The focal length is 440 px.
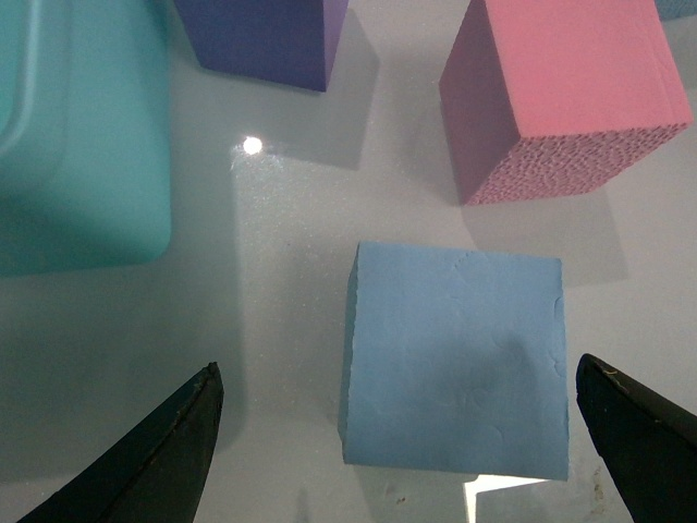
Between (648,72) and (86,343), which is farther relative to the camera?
(86,343)

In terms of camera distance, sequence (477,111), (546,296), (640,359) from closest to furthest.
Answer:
(546,296) < (477,111) < (640,359)

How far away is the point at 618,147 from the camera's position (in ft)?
0.48

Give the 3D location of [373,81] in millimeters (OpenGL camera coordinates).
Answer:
(12, 91, -210)

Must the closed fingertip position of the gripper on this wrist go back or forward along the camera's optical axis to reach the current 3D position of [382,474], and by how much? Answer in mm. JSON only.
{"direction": "forward", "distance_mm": 67}

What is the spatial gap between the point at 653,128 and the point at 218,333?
17.2cm

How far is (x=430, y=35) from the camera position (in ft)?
0.71

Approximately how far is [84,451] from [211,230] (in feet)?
0.33

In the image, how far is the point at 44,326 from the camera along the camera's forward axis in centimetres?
17.7

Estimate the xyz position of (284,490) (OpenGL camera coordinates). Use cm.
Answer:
(-2.4, -8.5, -16.6)

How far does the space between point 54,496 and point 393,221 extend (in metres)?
0.15

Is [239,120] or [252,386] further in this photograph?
[239,120]

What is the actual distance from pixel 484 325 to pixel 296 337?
0.284ft

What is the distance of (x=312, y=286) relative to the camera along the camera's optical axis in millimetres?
185

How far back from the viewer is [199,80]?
0.671ft

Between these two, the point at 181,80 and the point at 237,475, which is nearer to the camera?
the point at 237,475

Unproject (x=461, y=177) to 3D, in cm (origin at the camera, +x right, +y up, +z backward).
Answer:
(4.9, 4.0, -18.9)

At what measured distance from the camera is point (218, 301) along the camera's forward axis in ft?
0.60

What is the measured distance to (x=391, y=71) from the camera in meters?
0.21

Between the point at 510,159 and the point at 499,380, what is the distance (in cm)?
7.5

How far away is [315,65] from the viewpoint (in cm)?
18.6

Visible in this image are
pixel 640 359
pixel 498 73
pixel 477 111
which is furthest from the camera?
pixel 640 359

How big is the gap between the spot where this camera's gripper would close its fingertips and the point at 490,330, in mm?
34

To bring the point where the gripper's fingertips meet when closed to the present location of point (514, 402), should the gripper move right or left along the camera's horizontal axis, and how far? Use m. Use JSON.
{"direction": "right", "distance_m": 0.034}

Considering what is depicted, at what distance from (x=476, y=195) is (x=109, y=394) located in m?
0.17

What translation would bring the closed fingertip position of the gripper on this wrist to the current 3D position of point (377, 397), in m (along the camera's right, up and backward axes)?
(-0.001, -0.012, -0.010)

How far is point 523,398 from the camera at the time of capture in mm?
113
